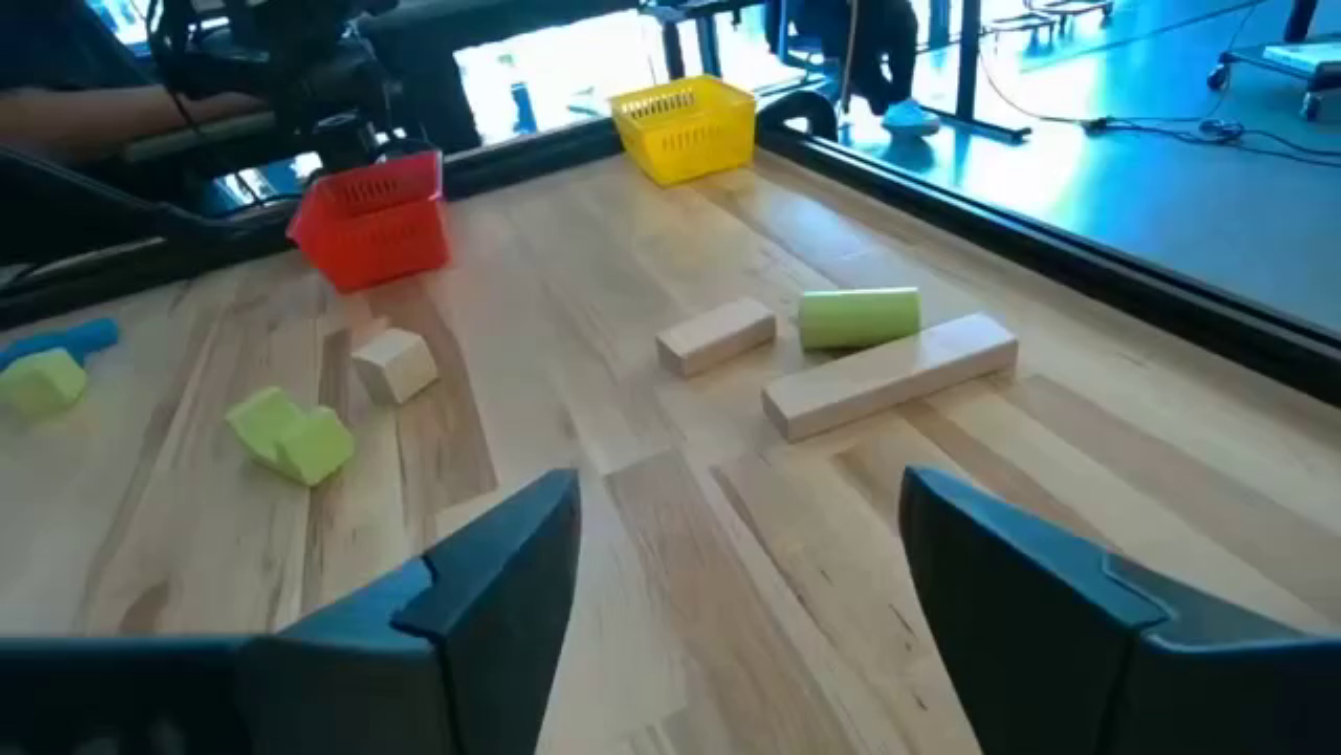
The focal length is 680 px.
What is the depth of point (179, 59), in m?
0.628
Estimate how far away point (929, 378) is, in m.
0.315
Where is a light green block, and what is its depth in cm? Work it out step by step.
Location: (45, 380)
Endpoints: (33, 354), (52, 412)
Size in pixels = √((52 − 33)² + (412 − 354)²) = 61 px
Physical size ≈ 3.8 cm
Distance = focal length × physical size / size in pixels = 680 × 3.8 / 61 = 42.4 cm
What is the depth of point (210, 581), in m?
0.293
